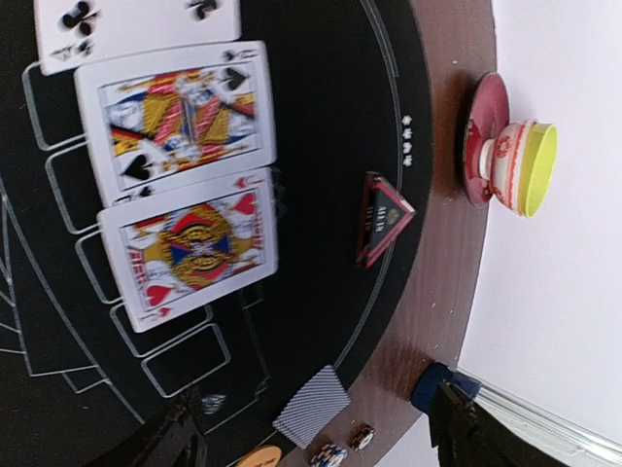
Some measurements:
From where the picture was taken, point (295, 333) is about 216 millimeters away.
From where the picture was taken, point (130, 298) is about 131 millimeters away.
From where the picture was taken, point (518, 254) is about 458 millimeters away.
From where the picture was taken, point (445, 175) is about 309 millimeters away.
From where the picture was taken, point (331, 335) is about 247 millimeters away.
From where the picture was taken, point (497, 252) is about 488 millimeters away.
The range from the camera to point (138, 253) is 129 millimeters.
